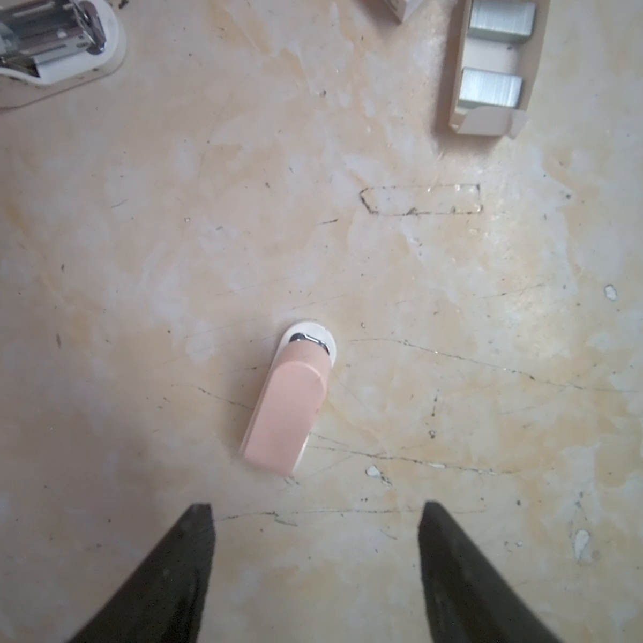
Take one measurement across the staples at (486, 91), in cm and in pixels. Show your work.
True span ≈ 2.6 cm
Endpoints: (461, 87), (518, 96)
Apparent span = √((518 - 461)² + (96 - 87)²) = 58 px
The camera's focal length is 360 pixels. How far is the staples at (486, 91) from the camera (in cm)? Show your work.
Depth = focal length × true span / apparent span = 360 × 2.6 / 58 = 16.1 cm
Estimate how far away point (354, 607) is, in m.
0.201
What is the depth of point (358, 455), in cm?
18.9
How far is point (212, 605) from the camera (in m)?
0.202
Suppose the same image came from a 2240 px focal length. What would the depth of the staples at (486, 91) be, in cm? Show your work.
Depth = focal length × true span / apparent span = 2240 × 2.6 / 58 = 100.4 cm
